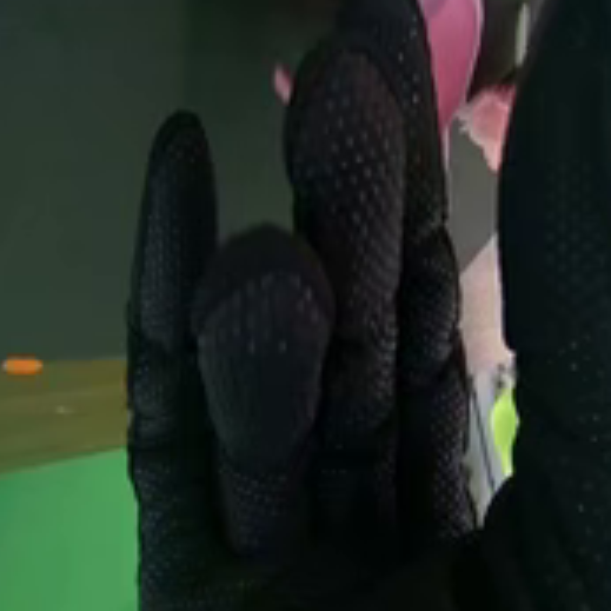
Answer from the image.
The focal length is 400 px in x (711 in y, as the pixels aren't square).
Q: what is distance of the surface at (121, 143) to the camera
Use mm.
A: 165 millimeters
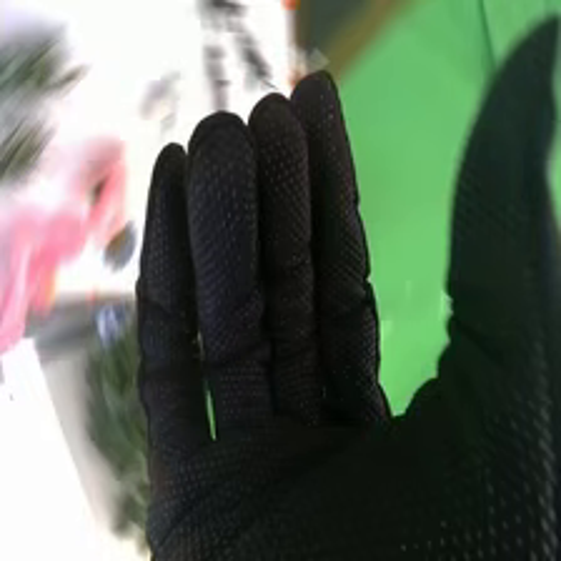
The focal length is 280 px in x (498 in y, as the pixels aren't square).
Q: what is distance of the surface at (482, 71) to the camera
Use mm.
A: 1081 millimeters
